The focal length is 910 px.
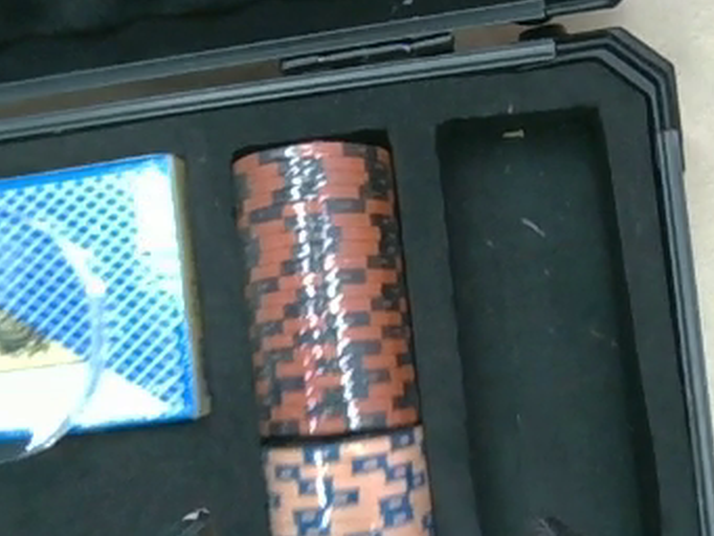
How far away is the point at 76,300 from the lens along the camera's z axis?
22.3cm

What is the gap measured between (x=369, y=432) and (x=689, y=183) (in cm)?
12.6

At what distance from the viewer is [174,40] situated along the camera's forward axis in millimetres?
236

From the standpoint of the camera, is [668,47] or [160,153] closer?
[160,153]

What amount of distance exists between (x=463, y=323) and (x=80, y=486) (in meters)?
0.107

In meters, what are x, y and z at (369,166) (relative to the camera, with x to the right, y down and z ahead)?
(0.003, -0.024, 0.217)

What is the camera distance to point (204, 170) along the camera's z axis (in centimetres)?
23.2

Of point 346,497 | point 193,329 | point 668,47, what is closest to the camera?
point 346,497

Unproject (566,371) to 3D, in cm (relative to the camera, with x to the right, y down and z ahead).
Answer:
(5.5, 2.7, 23.7)

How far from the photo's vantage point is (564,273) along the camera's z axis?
238 mm

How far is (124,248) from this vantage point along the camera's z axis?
22.6cm

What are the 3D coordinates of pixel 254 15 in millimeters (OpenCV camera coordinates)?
(-26, -64, 235)

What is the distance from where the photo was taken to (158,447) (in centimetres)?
23.0

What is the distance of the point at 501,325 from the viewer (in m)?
0.240

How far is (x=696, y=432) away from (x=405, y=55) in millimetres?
115

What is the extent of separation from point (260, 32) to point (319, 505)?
11.8 centimetres

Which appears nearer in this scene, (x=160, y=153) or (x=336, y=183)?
(x=336, y=183)

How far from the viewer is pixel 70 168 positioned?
0.758 ft

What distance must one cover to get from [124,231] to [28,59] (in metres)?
0.057

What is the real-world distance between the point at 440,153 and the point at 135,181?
76mm

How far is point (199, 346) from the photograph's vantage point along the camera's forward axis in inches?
8.90

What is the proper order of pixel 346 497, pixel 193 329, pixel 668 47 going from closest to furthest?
pixel 346 497, pixel 193 329, pixel 668 47

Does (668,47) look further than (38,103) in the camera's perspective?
Yes
